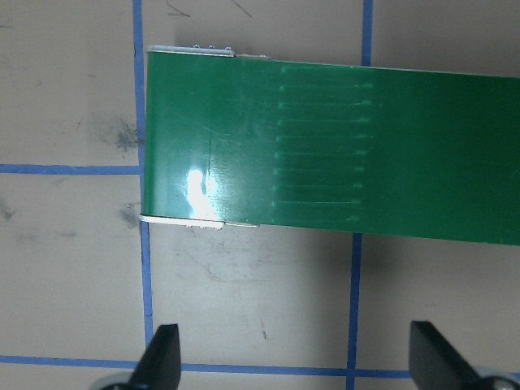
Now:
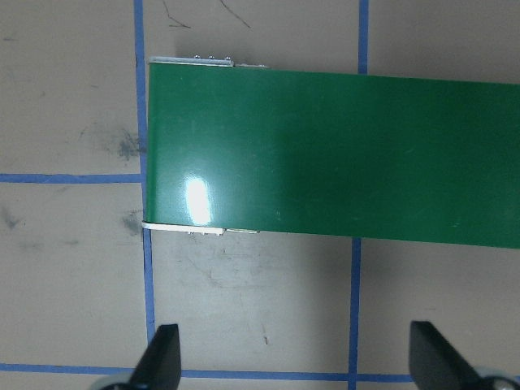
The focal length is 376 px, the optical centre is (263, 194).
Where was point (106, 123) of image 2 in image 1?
[104, 114]
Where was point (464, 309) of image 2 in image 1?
[464, 306]
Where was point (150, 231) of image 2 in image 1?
[148, 224]
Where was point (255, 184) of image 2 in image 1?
[255, 177]
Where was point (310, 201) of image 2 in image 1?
[311, 195]
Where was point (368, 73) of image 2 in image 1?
[371, 65]
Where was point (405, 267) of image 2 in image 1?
[405, 263]
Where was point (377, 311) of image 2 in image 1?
[377, 307]
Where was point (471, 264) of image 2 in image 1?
[473, 260]
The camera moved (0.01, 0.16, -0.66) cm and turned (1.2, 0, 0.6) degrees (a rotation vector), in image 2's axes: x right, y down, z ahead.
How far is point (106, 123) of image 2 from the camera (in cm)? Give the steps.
In image 1: (104, 114)
Lens distortion: small
Without the rotation = (104, 114) rotated by (-1.2, 0, -0.6) degrees = (104, 124)
Parallax in x = 104 − 106 = -2 px, too small to triangulate
Depth ≈ 42.4 cm
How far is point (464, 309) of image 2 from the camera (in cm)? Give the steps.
In image 1: (464, 306)
Lens distortion: small
Without the rotation = (464, 306) rotated by (-1.2, 0, -0.6) degrees = (467, 312)
Parallax in x = 467 − 464 = 3 px, too small to triangulate
Depth ≈ 43.3 cm
